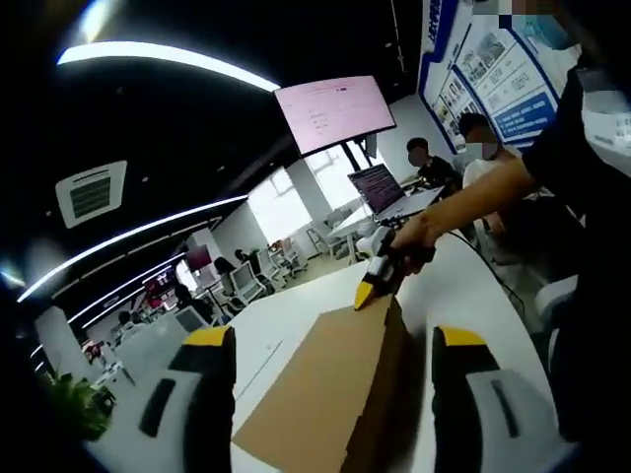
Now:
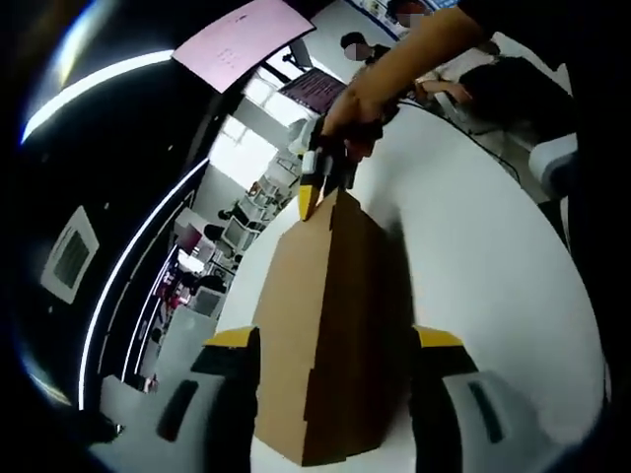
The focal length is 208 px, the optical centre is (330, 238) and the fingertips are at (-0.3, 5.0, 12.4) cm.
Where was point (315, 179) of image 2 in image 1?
[375, 280]
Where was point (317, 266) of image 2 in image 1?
[368, 352]
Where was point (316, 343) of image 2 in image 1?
[362, 411]
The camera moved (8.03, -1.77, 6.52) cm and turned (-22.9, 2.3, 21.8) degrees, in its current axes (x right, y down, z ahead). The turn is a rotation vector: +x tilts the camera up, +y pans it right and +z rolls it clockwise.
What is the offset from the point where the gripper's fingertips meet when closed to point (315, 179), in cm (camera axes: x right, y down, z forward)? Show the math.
Match in image 1: (375, 280)
Lens distortion: small
With the camera's turn undone = (375, 280) rotated by (22.9, -2.3, -21.8) degrees = (364, 179)
Parallax in x = 364 - 315 = 49 px
Pixels from centre = 364 - 330 = 34 px
Depth = (focal length × move right - pixels from centre × move ahead) / parallax = (208 × 8.03 - 34 × 6.52) / 49 = (1670.24 - 221.68) / 49 = 1448.56 / 49 = 29.6 cm
Right of the camera ≈ -2.3 cm
Down from the camera ≈ -8.6 cm
Offset = (right, down, depth) - fingertips = (-2.3, -8.6, 29.6) - (-0.3, 5.0, 12.4) = (-2.0, -13.6, 17.2) cm
Would the fingertips close on that exact spot? no
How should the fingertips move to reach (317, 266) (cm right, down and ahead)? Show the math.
Match in image 1: (368, 352)
Lens distortion: too large to triangulate
Depth by eye ≈ 20.0 cm
Right of the camera = (x - centre x) × depth / focal length = (317 - 330) × 20.0 / 208 = -1.2 cm
Down from the camera = (y - centre y) × depth / focal length = (266 - 238) × 20.0 / 208 = 2.7 cm
Offset = (right, down, depth) - fingertips = (-1.2, 2.7, 20.0) - (-0.3, 5.0, 12.4) = (-0.9, -2.3, 7.6) cm
Would the fingertips close on that exact spot? no
